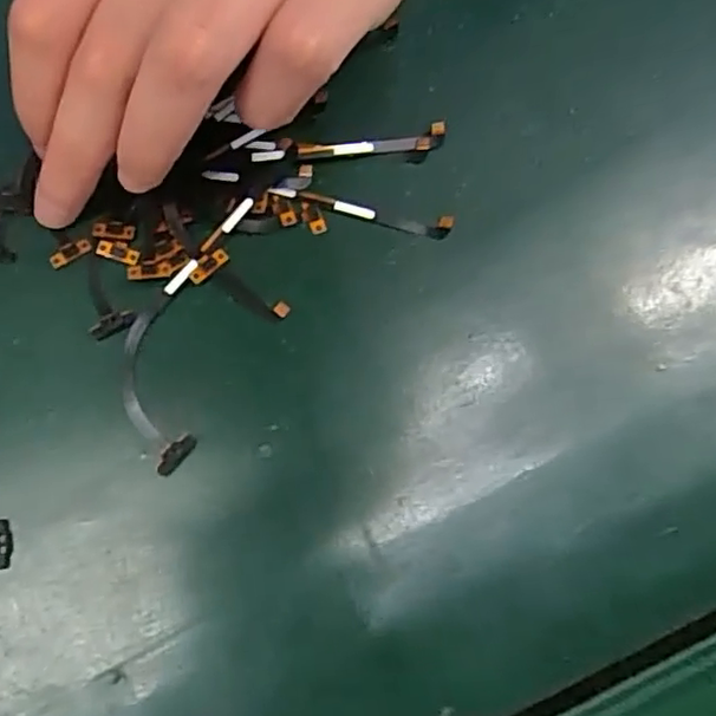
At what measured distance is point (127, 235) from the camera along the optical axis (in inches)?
7.09

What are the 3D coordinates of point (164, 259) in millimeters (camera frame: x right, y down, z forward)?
(-49, -25, 177)

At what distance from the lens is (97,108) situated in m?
0.152

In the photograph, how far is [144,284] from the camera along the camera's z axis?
0.582 ft

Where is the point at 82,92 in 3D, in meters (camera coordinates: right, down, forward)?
(-0.062, -0.059, 0.152)

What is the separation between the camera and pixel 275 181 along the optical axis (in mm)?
184

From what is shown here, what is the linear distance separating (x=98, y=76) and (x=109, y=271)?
0.161 ft

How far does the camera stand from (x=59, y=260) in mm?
178

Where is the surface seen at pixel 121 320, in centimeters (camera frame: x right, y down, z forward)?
(-5.8, -0.9, 17.2)

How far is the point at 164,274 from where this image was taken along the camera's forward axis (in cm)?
17.6

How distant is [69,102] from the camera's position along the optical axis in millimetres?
155

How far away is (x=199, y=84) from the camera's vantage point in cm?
13.9

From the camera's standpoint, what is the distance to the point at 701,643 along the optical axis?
0.569ft
